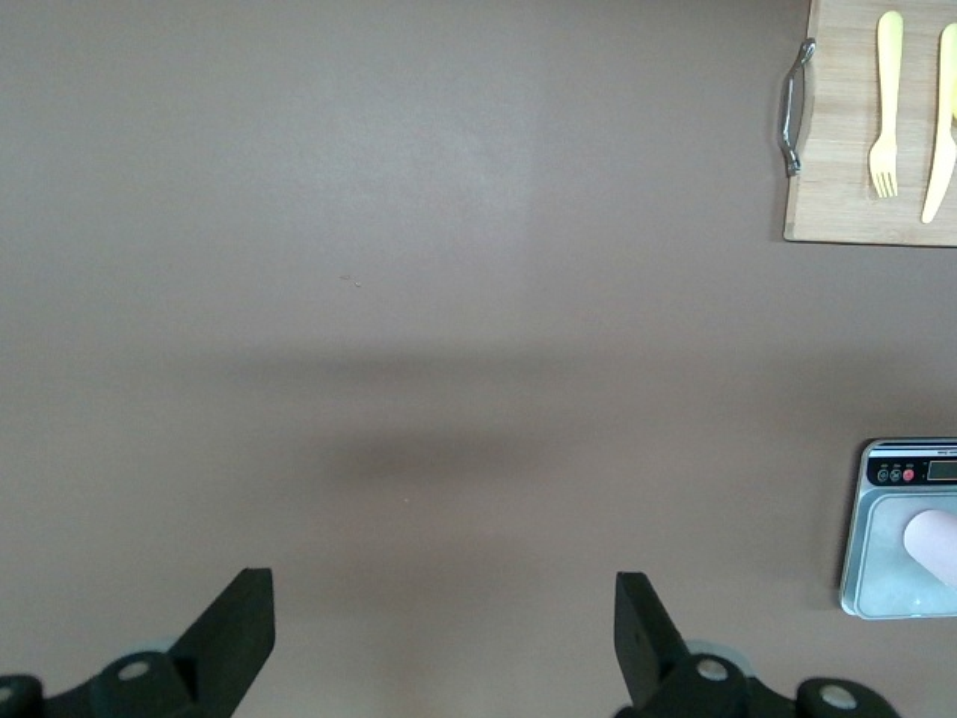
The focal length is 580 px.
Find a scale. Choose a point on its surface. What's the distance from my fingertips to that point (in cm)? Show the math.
Where the fingertips would meet: at (446, 584), depth ~ 16.4 cm
Scale: at (902, 542), depth ~ 60.3 cm
Ahead = object depth - fingertip depth = 60.3 - 16.4 = 43.9 cm
Right of the fingertips ~ 45.1 cm
Down from the fingertips ~ 12.3 cm
Total distance = sqrt(ahead**2 + right**2 + down**2) = sqrt(43.9**2 + 45.1**2 + 12.3**2) = 64.1 cm
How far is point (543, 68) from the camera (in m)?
0.507
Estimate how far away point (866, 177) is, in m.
0.547
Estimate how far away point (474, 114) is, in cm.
50.9
